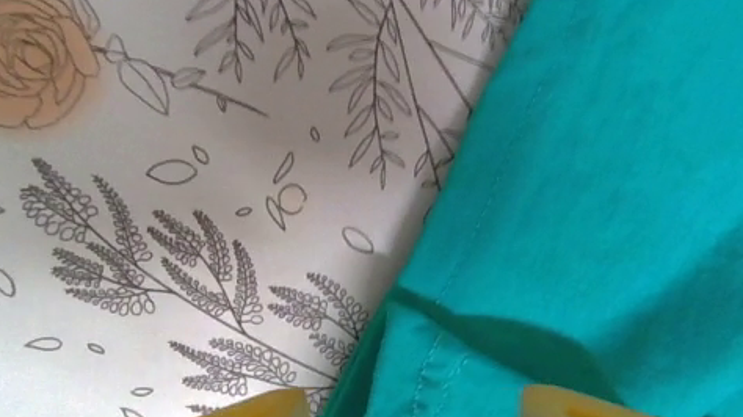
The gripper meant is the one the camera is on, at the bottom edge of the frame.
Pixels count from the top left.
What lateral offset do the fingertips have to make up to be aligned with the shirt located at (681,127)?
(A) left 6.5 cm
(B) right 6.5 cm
B
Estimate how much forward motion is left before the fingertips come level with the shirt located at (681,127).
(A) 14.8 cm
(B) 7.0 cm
B
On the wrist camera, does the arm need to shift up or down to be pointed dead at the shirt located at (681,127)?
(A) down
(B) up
B
